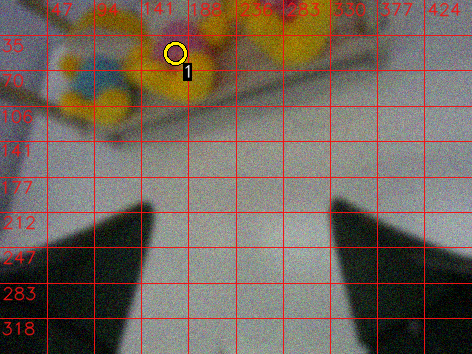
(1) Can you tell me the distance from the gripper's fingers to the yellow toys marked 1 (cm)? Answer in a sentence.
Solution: Distance is 27.2 centimetres.
